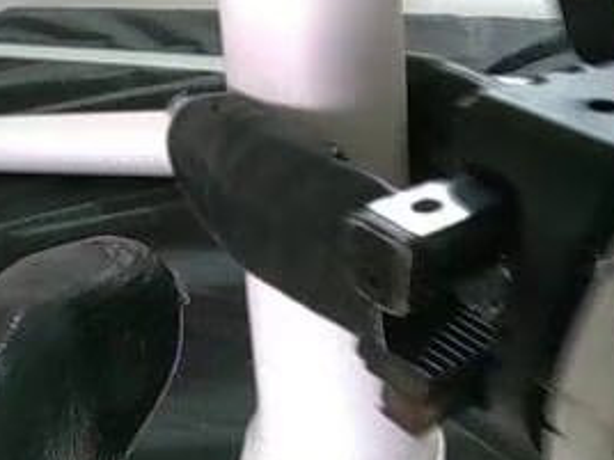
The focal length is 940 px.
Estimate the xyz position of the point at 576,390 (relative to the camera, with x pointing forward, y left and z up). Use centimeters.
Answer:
(13.1, -3.8, -2.3)

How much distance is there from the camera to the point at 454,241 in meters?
0.129

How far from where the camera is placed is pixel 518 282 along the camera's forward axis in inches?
5.37

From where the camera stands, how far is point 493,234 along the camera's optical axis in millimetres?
134

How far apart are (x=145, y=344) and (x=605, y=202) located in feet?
0.217

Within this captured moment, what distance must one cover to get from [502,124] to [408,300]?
0.029 metres

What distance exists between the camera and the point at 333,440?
0.207 meters

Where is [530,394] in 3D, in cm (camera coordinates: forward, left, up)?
(13.8, -3.4, -2.5)

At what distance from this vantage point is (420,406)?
0.145 metres

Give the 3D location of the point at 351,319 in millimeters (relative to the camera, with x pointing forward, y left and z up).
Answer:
(148, -7, -14)

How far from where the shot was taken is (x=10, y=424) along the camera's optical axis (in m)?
0.066

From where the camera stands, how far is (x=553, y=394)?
5.30 inches

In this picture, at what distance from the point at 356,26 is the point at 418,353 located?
61 millimetres

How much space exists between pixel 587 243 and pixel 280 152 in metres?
0.056

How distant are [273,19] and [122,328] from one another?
0.311 feet

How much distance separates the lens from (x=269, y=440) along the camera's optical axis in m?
0.216

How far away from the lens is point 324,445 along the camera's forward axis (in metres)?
0.207
